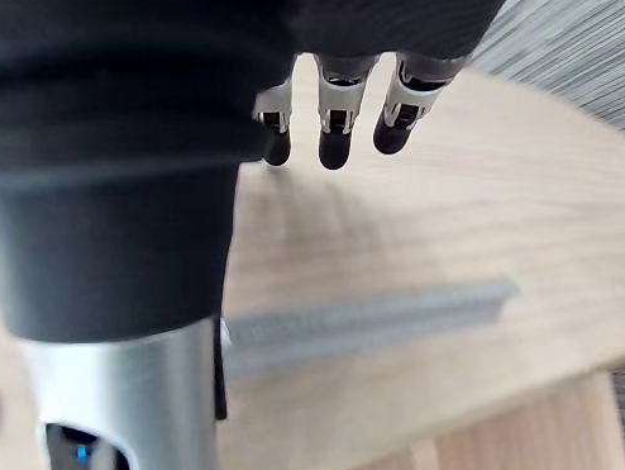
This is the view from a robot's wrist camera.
Question: Please compare the spot at pixel (562, 93) and the spot at pixel (89, 311) and say which is nearer to the camera. Answer in a sentence.
Answer: The spot at pixel (89, 311) is nearer.

Question: Depth check: which is nearer the camera, the spot at pixel (66, 108) or the spot at pixel (30, 451)? Answer in a sentence.
Answer: The spot at pixel (66, 108) is closest.

Question: what is distance of the spot at pixel (271, 99) to the camera
Tell me briefly.
Answer: Estimated at 139 millimetres.

